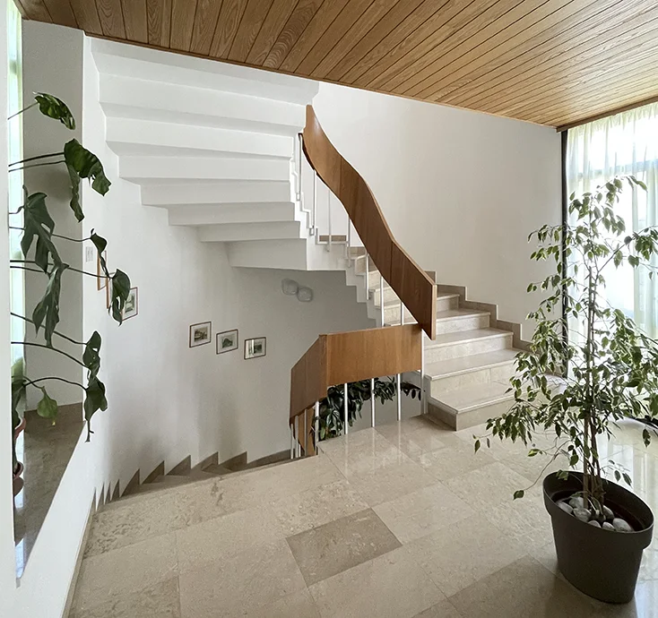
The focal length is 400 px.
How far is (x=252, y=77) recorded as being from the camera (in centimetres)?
248

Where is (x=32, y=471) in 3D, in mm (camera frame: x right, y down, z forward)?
(-1106, 607, 1491)

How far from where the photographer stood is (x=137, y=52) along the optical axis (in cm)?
217

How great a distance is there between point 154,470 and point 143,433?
0.46 metres

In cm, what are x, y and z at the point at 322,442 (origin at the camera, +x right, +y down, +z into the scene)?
(-5, 96, 285)

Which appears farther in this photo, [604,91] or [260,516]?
[604,91]

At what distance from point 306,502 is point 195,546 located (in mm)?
591

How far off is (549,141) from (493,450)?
2978mm

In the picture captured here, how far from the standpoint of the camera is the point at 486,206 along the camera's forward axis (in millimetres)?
4496

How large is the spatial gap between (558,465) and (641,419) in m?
0.93

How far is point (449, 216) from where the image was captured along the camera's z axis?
16.1ft

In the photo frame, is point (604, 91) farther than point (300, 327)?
No

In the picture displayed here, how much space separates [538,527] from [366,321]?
3.50 meters

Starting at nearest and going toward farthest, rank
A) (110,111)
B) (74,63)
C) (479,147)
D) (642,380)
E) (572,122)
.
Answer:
(642,380), (74,63), (110,111), (572,122), (479,147)

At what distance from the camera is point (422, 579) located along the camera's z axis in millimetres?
1680

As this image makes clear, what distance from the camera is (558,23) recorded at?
1.90 metres

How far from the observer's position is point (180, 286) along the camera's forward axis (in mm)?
3957

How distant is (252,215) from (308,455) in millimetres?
2022

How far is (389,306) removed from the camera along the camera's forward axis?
12.4 feet

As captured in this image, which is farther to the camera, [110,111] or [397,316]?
[397,316]

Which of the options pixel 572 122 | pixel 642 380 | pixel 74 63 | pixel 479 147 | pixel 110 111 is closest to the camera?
pixel 642 380

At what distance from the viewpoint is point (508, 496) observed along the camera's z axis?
7.30 feet

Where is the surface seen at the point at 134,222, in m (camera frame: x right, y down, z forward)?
(-1.56, -0.69, 3.21)
